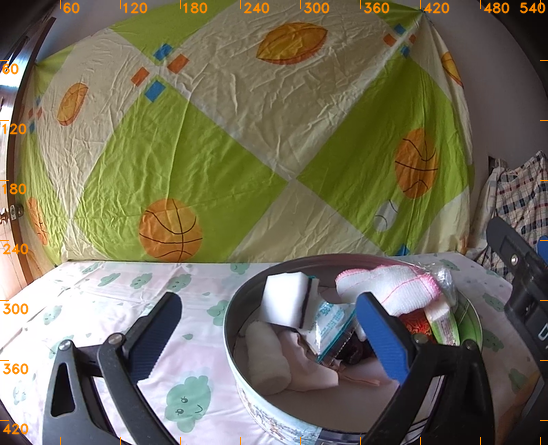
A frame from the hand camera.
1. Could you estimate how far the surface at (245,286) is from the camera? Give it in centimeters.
I'd say 22.1 centimeters.
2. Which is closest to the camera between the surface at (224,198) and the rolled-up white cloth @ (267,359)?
The rolled-up white cloth @ (267,359) is closer to the camera.
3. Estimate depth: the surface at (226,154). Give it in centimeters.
It's about 34.5 centimeters away.
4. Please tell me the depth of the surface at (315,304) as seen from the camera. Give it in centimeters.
Close to 18.8 centimeters.
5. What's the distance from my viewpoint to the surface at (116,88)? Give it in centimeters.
About 28.4 centimeters from the camera.
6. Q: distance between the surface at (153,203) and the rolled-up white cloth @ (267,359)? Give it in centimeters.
Estimated: 35.5 centimeters.
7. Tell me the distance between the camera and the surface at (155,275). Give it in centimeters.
Around 39.2 centimeters.
